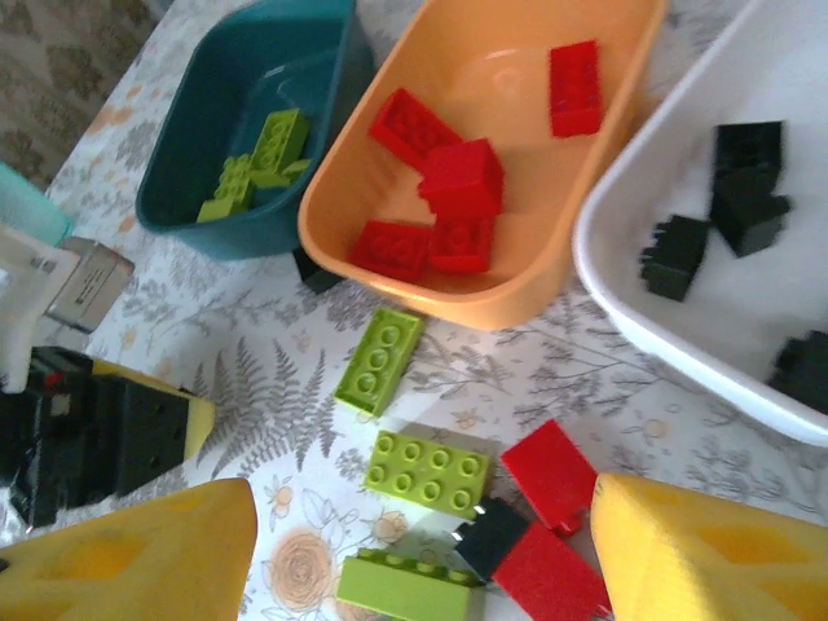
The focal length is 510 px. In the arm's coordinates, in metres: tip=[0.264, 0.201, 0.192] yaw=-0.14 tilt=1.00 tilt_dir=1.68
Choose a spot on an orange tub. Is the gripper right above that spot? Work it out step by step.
Orange tub: at (472, 58)
Spot straight below the gripper: (550, 551)
Error right in the image ≈ -0.010 m
Error up in the image ≈ 0.343 m
Image right, in the arm's axes = (cos(yaw), sin(yaw)) = (cos(-0.14), sin(-0.14)) = (0.990, -0.140)
Image up, in the arm's axes = (-sin(yaw), cos(yaw)) = (0.140, 0.990)
Move = error right × image right + error up × image up = -0.010 × (0.990, -0.140) + 0.343 × (0.140, 0.990) = (0.038, 0.341) m
Target = tip + move = (0.264, 0.201) + (0.038, 0.341) = (0.302, 0.542) m
Length of the move = √(0.038² + 0.341²) = 0.343 m
Lined up (within 0.02 m)? 0.343 ≥ 0.02, so no
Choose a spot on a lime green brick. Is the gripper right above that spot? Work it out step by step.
Lime green brick: at (441, 478)
Spot straight below the gripper: (550, 551)
Error right in the image ≈ -0.051 m
Error up in the image ≈ 0.036 m
Image right, in the arm's axes = (cos(yaw), sin(yaw)) = (cos(-0.14), sin(-0.14)) = (0.990, -0.140)
Image up, in the arm's axes = (-sin(yaw), cos(yaw)) = (0.140, 0.990)
Move = error right × image right + error up × image up = -0.051 × (0.990, -0.140) + 0.036 × (0.140, 0.990) = (-0.045, 0.043) m
Target = tip + move = (0.264, 0.201) + (-0.045, 0.043) = (0.219, 0.244) m
Length of the move = √((-0.045)² + 0.043²) = 0.062 m
Lined up (within 0.02 m)? 0.062 ≥ 0.02, so no
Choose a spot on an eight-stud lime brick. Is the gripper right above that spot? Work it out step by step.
Eight-stud lime brick: at (282, 136)
Spot straight below the gripper: (550, 551)
Error right in the image ≈ -0.172 m
Error up in the image ≈ 0.317 m
Image right, in the arm's axes = (cos(yaw), sin(yaw)) = (cos(-0.14), sin(-0.14)) = (0.990, -0.140)
Image up, in the arm's axes = (-sin(yaw), cos(yaw)) = (0.140, 0.990)
Move = error right × image right + error up × image up = -0.172 × (0.990, -0.140) + 0.317 × (0.140, 0.990) = (-0.126, 0.338) m
Target = tip + move = (0.264, 0.201) + (-0.126, 0.338) = (0.138, 0.539) m
Length of the move = √((-0.126)² + 0.338²) = 0.361 m
Lined up (within 0.02 m)? 0.361 ≥ 0.02, so no
